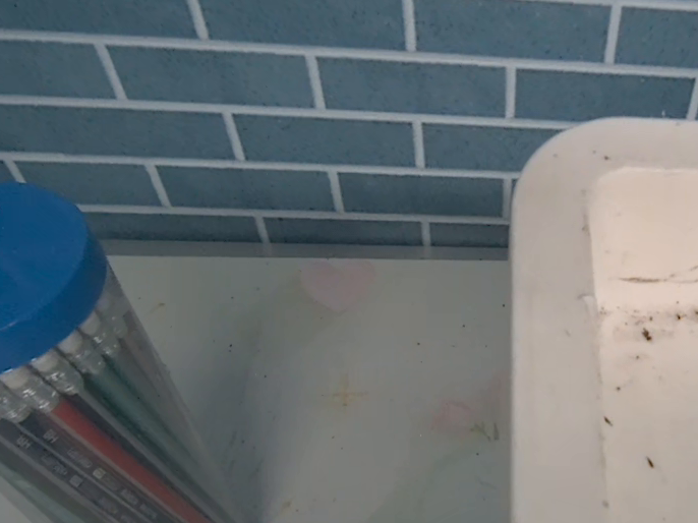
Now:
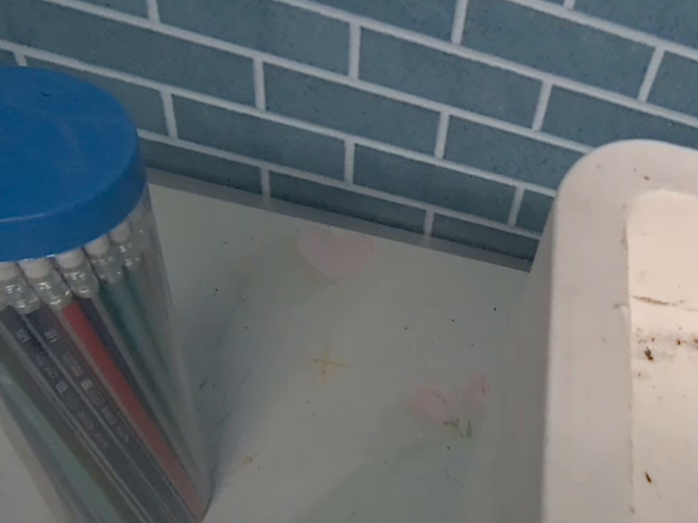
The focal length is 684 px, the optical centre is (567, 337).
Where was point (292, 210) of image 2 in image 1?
[292, 251]
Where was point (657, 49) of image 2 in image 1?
[614, 6]
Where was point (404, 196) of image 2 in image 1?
[396, 213]
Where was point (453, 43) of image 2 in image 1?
[409, 50]
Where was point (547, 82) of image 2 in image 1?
[511, 67]
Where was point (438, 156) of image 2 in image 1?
[420, 166]
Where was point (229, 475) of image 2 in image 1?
out of view
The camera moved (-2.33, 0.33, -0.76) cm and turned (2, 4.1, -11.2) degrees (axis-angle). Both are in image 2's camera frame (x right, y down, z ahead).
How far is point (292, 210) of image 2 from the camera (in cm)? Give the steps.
In image 1: (292, 251)
Lens distortion: small, but non-square pixels can throw off triangulation
Depth ≈ 49.4 cm
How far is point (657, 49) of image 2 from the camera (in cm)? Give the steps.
In image 1: (614, 6)
Lens distortion: small, but non-square pixels can throw off triangulation
Depth ≈ 41.7 cm
